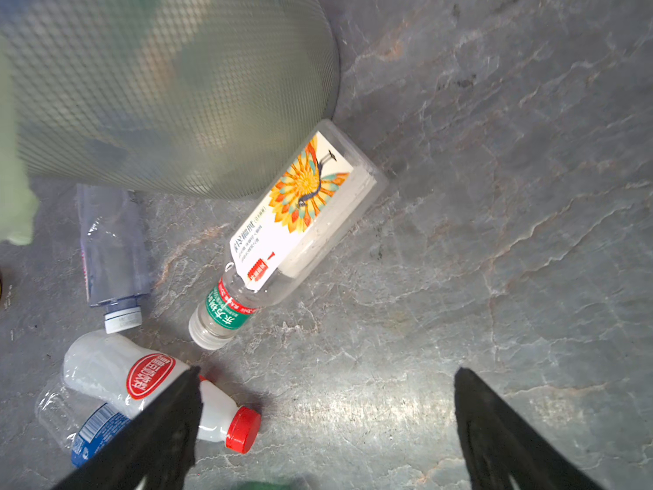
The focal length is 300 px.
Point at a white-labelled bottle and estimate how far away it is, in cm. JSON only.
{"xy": [329, 184], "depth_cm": 19.4}
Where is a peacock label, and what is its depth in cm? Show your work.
Position in the image: (274, 230)
Endpoints: (238, 272), (337, 151)
Size in the image = √((337 - 238)² + (272 - 151)²) = 156 px
Physical size ≈ 11.2 cm
Depth = focal length × physical size / size in the image = 300 × 11.2 / 156 = 21.5 cm
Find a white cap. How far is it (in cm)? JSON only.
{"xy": [122, 319], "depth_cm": 30.6}
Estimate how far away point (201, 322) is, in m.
0.252
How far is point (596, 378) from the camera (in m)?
0.188
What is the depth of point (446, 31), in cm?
24.0
